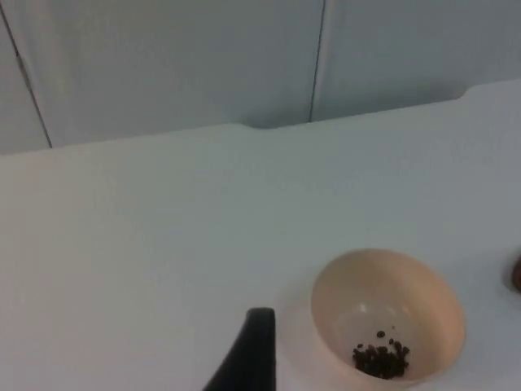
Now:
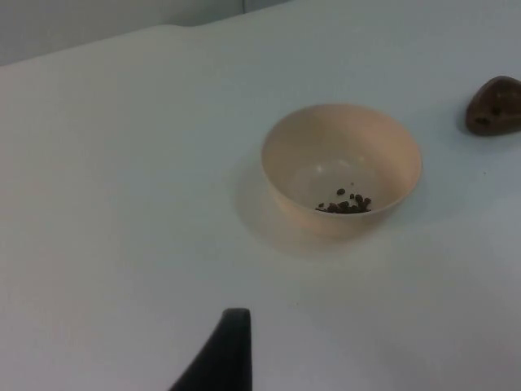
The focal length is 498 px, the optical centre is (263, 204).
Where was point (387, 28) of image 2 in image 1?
[446, 160]
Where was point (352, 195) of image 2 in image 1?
[391, 341]
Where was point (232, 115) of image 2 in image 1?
[286, 230]
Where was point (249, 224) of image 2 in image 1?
[288, 354]
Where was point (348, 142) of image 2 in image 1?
[394, 287]
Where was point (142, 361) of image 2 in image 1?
out of view
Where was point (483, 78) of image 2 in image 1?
out of view
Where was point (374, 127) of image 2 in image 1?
[422, 281]
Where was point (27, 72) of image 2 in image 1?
[104, 154]
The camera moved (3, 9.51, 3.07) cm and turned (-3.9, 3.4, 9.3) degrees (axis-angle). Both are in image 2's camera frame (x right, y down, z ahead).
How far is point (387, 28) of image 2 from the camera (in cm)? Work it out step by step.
Same point in image 1: (446, 160)
Lens distortion: small
Without the rotation = (446, 160) rotated by (3.9, -3.4, -9.3) degrees = (403, 100)
Shift in y = 100 - 28 = 72 px
Pixels from centre = 100 - 204 = -104 px
Depth = (focal length × move down - pixels from centre × move ahead) / shift = (498 × 9.51 - (-104) × 3.07) / 72 = (4735.98 - (-319.28)) / 72 = 5055.26 / 72 = 70.2 cm
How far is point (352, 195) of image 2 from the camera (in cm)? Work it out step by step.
Same point in image 1: (391, 341)
Lens distortion: small
Without the rotation = (391, 341) rotated by (3.9, -3.4, -9.3) degrees = (375, 284)
Shift in y = 284 - 195 = 89 px
Pixels from centre = 284 - 204 = 80 px
Depth = (focal length × move down - pixels from centre × move ahead) / shift = (498 × 9.51 - 80 × 3.07) / 89 = (4735.98 - 245.6) / 89 = 4490.38 / 89 = 50.5 cm
